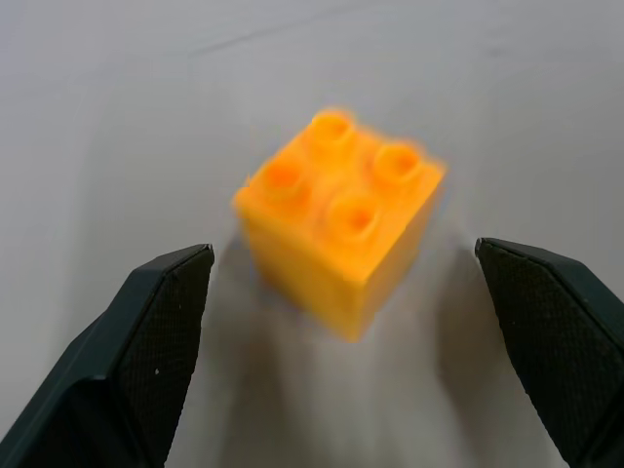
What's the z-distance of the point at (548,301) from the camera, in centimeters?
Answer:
about 7.1 centimeters
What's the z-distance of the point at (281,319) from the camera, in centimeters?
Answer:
about 10.0 centimeters
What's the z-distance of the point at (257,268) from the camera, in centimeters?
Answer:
about 10.3 centimeters
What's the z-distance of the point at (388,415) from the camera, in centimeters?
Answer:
about 8.8 centimeters
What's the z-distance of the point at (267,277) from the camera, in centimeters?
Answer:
about 10.1 centimeters
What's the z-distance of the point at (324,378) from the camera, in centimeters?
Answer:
about 9.3 centimeters
